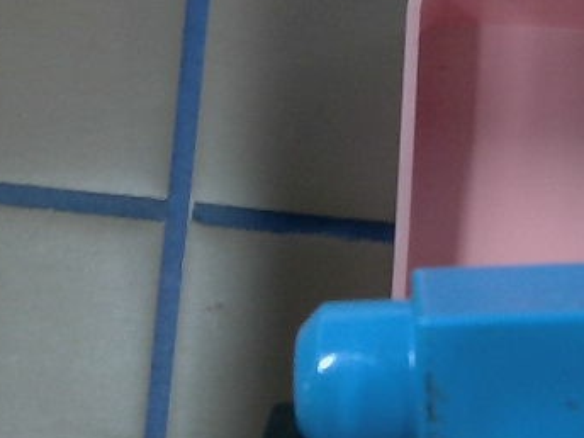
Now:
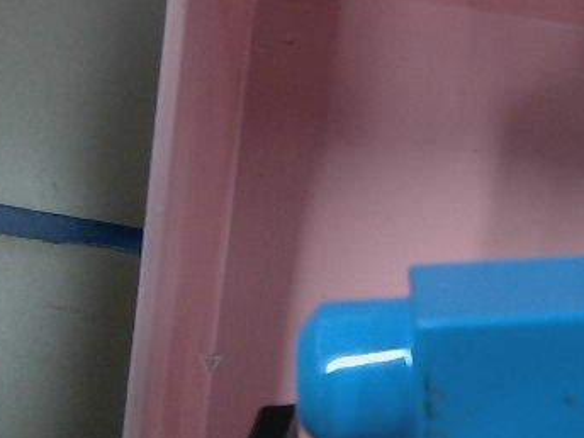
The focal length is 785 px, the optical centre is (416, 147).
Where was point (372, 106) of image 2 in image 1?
[507, 110]
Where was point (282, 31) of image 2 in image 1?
[437, 60]
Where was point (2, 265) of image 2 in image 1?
[243, 253]
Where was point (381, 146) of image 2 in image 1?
[516, 140]
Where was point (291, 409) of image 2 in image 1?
on the gripper
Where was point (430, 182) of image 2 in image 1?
[555, 165]
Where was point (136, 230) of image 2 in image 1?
[339, 219]
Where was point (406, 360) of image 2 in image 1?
moved
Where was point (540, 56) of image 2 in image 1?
out of view
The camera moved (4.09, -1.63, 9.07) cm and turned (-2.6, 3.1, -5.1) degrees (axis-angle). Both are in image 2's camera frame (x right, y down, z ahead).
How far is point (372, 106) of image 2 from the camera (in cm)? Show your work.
In image 1: (507, 110)
Lens distortion: small
Corrected for the turn = (507, 110) rotated by (2.6, -3.1, 5.1) degrees = (469, 81)
Disparity in x = 469 − 372 = 97 px
Pixels from centre = 469 − 416 = 53 px
Depth = (focal length × move right − pixels from centre × move ahead) ÷ disparity = (785 × 4.09 − 53 × 9.07) ÷ 97 = (3210.65 − 480.71) ÷ 97 = 2729.94 ÷ 97 = 28.1 cm
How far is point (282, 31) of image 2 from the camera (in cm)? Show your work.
In image 1: (437, 60)
Lens distortion: small
Corrected for the turn = (437, 60) rotated by (2.6, -3.1, 5.1) degrees = (404, 24)
Disparity in x = 404 − 282 = 122 px
Pixels from centre = 404 − 416 = -12 px
Depth = (focal length × move right − pixels from centre × move ahead) ÷ disparity = (785 × 4.09 − (-12) × 9.07) ÷ 122 = (3210.65 − (-108.84)) ÷ 122 = 3319.49 ÷ 122 = 27.2 cm
